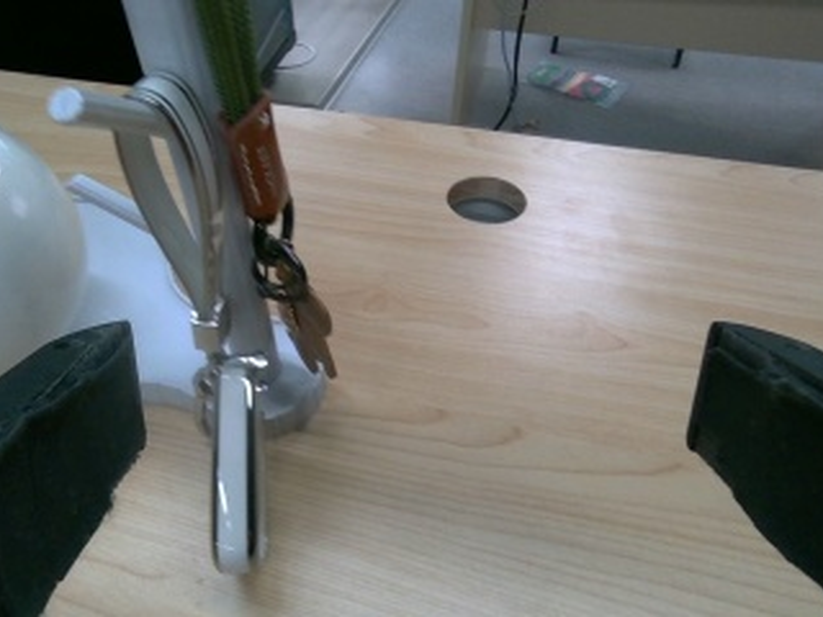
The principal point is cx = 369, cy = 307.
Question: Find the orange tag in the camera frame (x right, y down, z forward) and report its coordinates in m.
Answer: -0.033, -0.043, 0.162

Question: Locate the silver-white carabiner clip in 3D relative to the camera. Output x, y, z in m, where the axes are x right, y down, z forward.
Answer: -0.043, 0.057, 0.180

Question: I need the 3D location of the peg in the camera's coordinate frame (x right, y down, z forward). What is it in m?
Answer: -0.055, -0.041, 0.115

